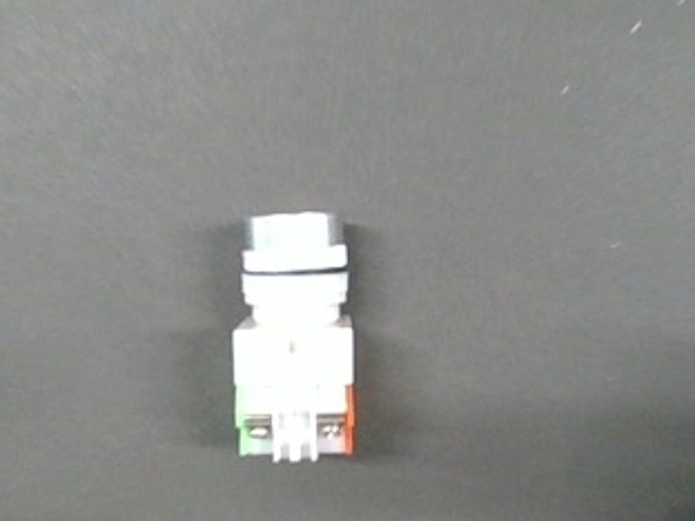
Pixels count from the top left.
What is the length of the white-grey button at x=295, y=337 at its widest or tallest, whichever is longer?
A. 3.9 cm
B. 6.3 cm
C. 10.3 cm
Answer:
B.
how wide the white-grey button at x=295, y=337 is? Measure in cm.
Answer:
3.0 cm.
Depth to the white-grey button at x=295, y=337, please.
A. 33.3 cm
B. 21.7 cm
Answer:
B.
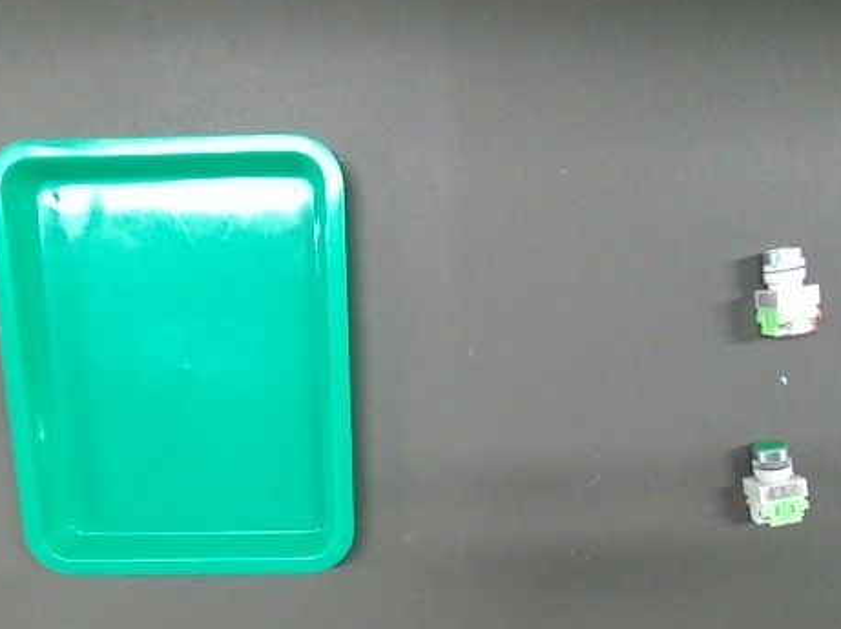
What is the length of the white green-marked button at x=772, y=484 at its widest or tallest, whichever is longer?
A. 17.0 cm
B. 10.5 cm
C. 27.6 cm
D. 6.4 cm
Answer:
D.
how wide the green tray at x=172, y=350 is?
A. 86.9 cm
B. 26.5 cm
C. 39.4 cm
D. 58.5 cm
Answer:
B.
Depth to the green tray at x=172, y=350, please.
A. 122.4 cm
B. 55.8 cm
Answer:
B.
